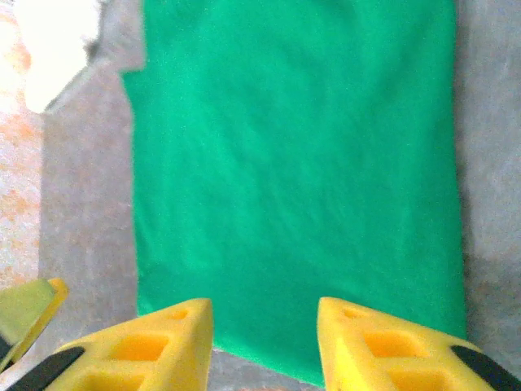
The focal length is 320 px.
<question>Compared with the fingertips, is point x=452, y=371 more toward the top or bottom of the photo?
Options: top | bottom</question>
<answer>bottom</answer>
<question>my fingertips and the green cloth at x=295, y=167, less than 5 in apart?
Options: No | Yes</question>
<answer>Yes</answer>
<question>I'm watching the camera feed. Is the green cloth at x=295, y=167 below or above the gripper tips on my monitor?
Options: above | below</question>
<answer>above</answer>
